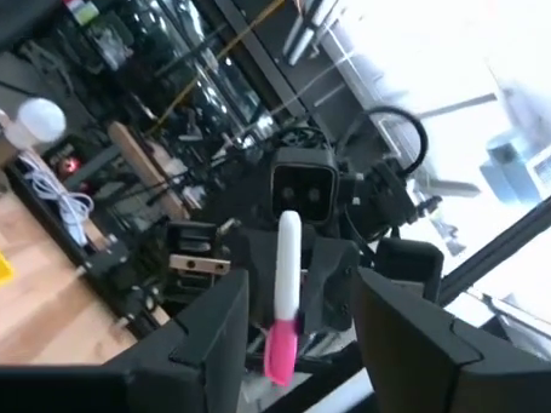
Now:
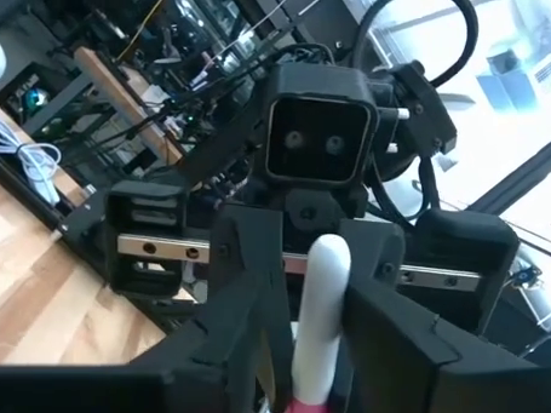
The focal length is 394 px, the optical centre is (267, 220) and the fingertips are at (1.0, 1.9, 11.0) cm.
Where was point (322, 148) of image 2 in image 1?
[307, 197]
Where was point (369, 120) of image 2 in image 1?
[334, 178]
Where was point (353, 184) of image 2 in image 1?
[329, 223]
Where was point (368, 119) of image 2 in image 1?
[333, 177]
